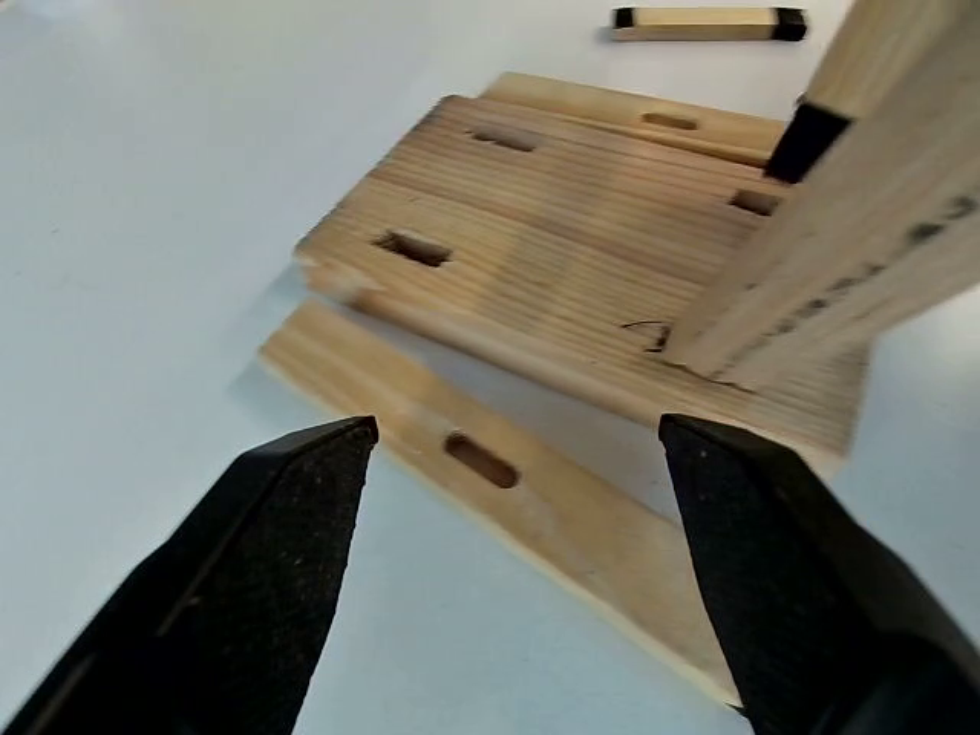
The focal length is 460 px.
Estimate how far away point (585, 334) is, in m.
0.168
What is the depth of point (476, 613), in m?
0.147
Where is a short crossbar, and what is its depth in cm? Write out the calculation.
Position in the image: (709, 23)
Edges: (611, 23), (806, 23)
Size in the image = 806 - 611 = 195 px
Actual size ≈ 12.5 cm
Distance from the camera = focal length · actual size / size in the image = 460 · 12.5 / 195 = 29.5 cm
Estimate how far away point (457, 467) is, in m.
0.156
